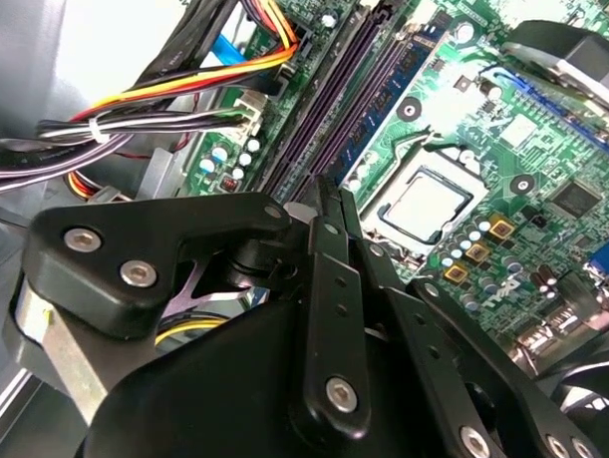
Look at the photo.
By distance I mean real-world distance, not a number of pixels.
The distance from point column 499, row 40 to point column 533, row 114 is 41 millimetres.
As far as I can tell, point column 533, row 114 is 189 millimetres from the camera.
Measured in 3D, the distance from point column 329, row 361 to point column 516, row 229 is 194 millimetres.
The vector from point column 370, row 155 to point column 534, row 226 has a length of 104 millimetres.
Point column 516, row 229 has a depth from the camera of 224 millimetres.
